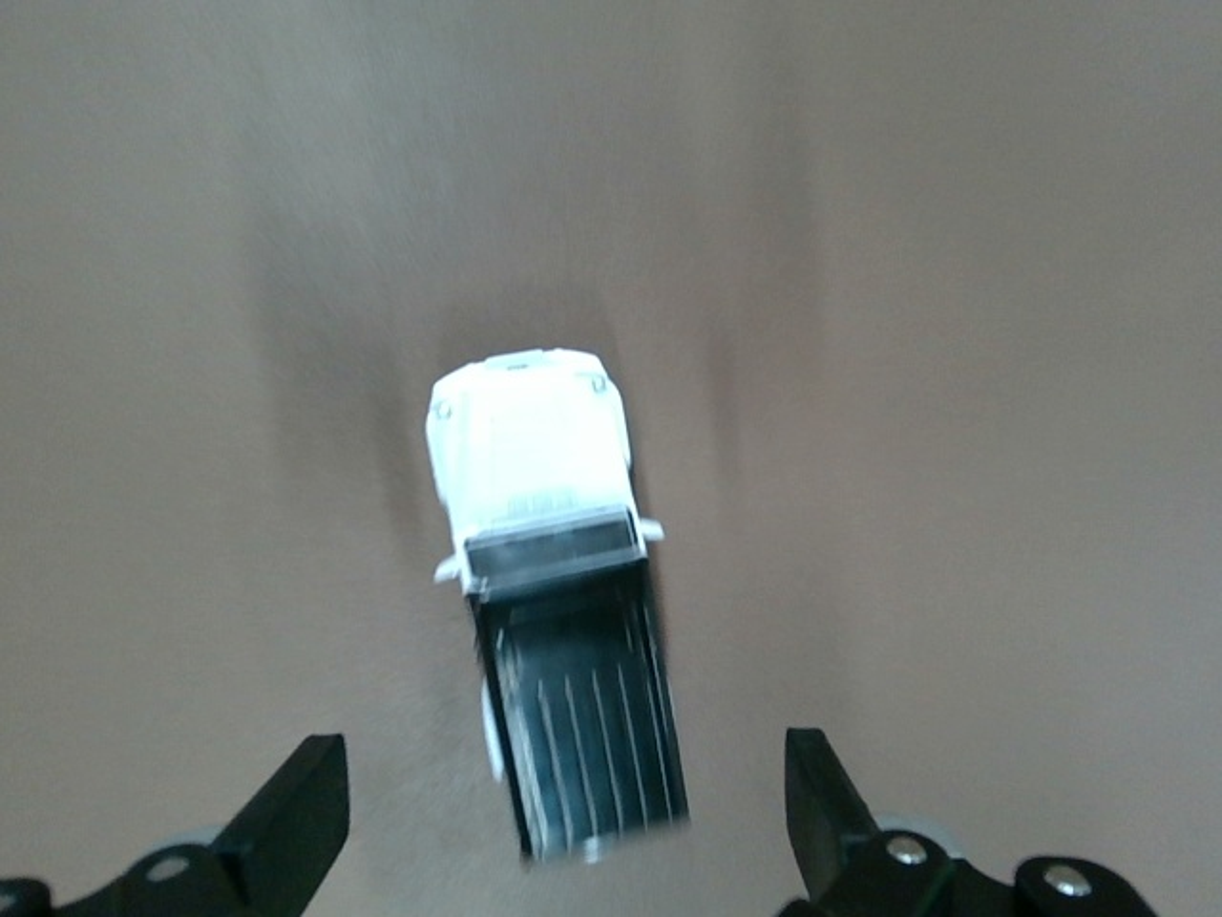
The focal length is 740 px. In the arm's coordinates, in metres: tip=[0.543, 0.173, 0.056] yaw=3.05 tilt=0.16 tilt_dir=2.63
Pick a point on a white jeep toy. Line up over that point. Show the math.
White jeep toy: pixel (554, 629)
Going straight down, the gripper lands at: (569, 742)
Offset right in the picture ≈ -0.002 m
Offset up in the picture ≈ 0.026 m
Picture right, in the arm's axes = (cos(yaw), sin(yaw)) = (cos(3.05), sin(3.05)) = (-0.996, 0.091)
Picture up, in the arm's axes = (-sin(yaw), cos(yaw)) = (-0.091, -0.996)
Move = offset right * picture right + offset up * picture up = -0.002 * (-0.996, 0.091) + 0.026 * (-0.091, -0.996) = (0.000, -0.026) m
Goal = tip + move = (0.543, 0.173) + (0.000, -0.026) = (0.543, 0.147) m
Length of the move = sqrt(0.000^2 + (-0.026)^2) = 0.026 m
Lined up before moving (within 0.02 m)? 0.026 >= 0.02, so no
